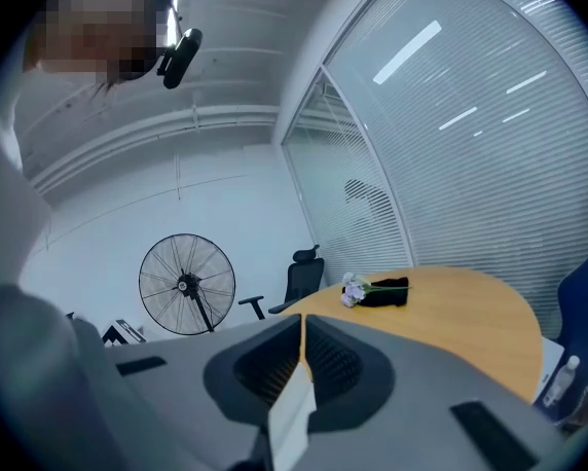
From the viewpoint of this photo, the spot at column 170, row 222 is 61.3 inches away.
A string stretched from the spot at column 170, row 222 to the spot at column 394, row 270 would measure 87.4 inches.
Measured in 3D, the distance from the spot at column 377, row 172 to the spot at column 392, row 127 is 11.1 inches.
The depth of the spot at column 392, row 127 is 25.8 inches.
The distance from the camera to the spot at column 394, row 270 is 32.0 inches.
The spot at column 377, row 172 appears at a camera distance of 32.8 inches.
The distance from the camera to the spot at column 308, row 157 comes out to 58.4 inches.
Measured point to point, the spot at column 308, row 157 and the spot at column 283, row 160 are 23.5 inches apart.
